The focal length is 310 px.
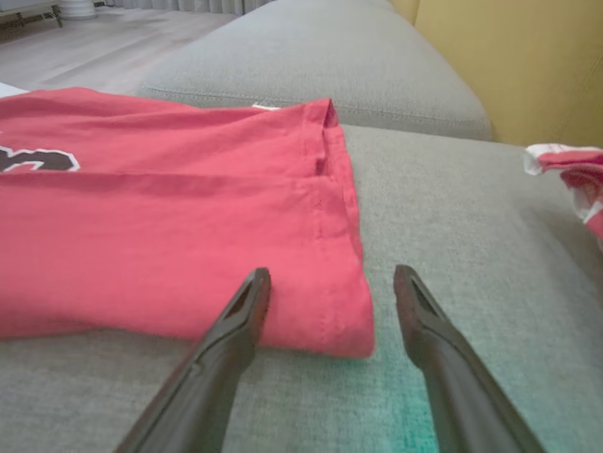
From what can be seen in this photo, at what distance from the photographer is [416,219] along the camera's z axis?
0.162 meters

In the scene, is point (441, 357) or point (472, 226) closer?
point (441, 357)

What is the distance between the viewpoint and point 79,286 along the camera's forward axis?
4.39 inches

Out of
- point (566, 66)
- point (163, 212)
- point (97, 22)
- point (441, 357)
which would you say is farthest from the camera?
point (97, 22)

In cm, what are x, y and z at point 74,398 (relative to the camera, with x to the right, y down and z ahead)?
(-6.7, 5.1, 9.0)

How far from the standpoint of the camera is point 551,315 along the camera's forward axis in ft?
0.387

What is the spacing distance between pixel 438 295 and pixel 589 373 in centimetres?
6.0

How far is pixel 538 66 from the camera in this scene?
0.397 metres

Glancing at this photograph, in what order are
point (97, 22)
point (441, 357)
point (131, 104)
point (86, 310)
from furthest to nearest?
1. point (97, 22)
2. point (131, 104)
3. point (86, 310)
4. point (441, 357)

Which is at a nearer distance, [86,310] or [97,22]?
[86,310]

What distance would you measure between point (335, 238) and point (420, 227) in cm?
5.5

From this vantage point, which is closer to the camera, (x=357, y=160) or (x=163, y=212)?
(x=163, y=212)

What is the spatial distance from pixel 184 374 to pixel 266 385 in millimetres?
35

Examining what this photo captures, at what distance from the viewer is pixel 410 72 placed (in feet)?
1.624

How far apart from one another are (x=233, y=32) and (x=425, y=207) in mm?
604

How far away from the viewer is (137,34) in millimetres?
2216

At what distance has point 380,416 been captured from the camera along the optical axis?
3.48 inches

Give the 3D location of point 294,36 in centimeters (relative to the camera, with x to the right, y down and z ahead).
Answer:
(-1.1, -33.7, 57.8)

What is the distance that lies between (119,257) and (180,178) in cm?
5.0

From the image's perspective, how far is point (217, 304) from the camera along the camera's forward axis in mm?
106

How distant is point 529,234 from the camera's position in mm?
159

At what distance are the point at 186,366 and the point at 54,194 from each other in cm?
12.9

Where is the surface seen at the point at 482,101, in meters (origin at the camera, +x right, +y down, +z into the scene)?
(0.314, -0.217, 0.527)
